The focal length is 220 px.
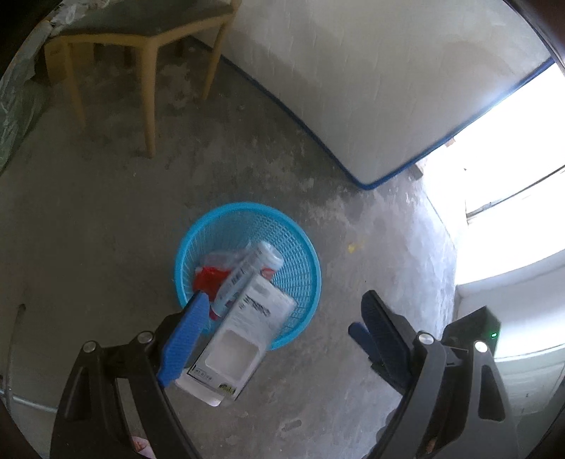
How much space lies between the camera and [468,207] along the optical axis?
1.661 m

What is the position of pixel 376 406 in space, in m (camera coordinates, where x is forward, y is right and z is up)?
(0.621, 0.382, -0.686)

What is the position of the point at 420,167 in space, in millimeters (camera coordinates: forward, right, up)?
(1211, 933, 479)

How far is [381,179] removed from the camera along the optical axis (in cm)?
78.3

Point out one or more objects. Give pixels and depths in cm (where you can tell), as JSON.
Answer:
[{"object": "blue mesh basket", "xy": [247, 207]}, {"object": "white canister", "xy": [254, 268]}, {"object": "concrete floor", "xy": [106, 212], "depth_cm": 43.7}, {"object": "red wrapper", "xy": [208, 279]}]

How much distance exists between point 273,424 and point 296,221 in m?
0.644

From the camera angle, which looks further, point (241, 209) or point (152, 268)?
point (152, 268)

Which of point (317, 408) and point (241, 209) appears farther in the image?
point (317, 408)

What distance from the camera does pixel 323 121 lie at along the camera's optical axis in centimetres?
75.8

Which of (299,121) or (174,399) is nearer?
(174,399)

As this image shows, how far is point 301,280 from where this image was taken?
1.251 feet

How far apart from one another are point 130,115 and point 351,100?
78.0 cm

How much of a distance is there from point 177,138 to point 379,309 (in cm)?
71.3

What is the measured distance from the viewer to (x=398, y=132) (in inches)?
24.07

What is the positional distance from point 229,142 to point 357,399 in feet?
3.335

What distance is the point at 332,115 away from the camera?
71.8cm

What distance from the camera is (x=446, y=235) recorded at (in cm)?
121.5

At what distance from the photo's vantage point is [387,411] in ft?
2.087
